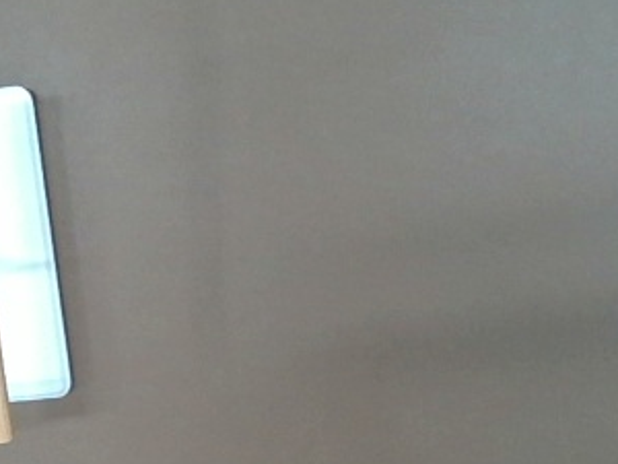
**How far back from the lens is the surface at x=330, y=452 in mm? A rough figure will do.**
646 mm

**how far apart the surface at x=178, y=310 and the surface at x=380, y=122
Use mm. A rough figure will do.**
212 mm

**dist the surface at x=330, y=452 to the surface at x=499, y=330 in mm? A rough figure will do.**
167 mm

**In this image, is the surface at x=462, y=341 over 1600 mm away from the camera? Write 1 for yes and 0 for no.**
0

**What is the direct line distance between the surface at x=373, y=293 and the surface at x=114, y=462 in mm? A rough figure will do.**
251 mm

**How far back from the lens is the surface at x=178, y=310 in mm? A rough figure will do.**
622 mm

